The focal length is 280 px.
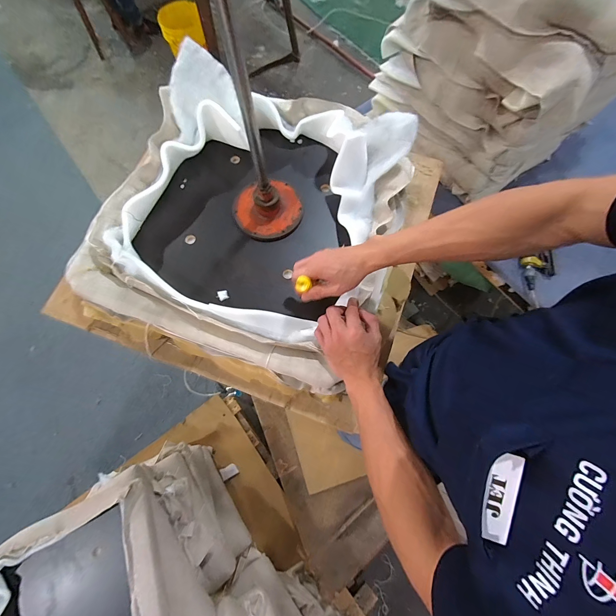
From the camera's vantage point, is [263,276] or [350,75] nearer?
[263,276]

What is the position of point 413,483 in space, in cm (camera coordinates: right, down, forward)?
(12.6, 21.0, 33.8)

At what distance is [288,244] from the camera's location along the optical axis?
23.86 inches

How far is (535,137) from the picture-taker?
722mm

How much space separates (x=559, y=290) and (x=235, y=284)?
3.134 feet

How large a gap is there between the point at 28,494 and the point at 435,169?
6.984 ft

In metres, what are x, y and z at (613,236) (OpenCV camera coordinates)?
(0.284, -0.067, 0.263)

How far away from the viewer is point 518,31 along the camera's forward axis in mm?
628

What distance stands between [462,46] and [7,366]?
2.551m

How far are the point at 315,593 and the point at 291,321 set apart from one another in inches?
47.98

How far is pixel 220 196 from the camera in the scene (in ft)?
2.043

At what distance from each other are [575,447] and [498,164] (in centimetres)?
92.9

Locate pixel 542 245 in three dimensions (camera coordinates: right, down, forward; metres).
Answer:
(0.274, -0.072, 0.332)

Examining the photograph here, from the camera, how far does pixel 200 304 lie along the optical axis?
506 millimetres

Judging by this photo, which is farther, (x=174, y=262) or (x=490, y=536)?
(x=174, y=262)

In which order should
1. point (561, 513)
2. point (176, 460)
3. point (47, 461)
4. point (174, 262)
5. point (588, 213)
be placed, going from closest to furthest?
point (561, 513) → point (588, 213) → point (174, 262) → point (176, 460) → point (47, 461)

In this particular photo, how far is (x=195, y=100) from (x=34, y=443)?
5.943 ft

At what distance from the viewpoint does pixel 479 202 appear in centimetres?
35.0

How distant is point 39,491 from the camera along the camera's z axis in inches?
52.84

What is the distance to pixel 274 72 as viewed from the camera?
2300 millimetres

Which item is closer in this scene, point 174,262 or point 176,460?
point 174,262

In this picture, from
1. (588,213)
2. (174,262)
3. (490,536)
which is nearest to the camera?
(490,536)

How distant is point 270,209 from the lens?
591 millimetres
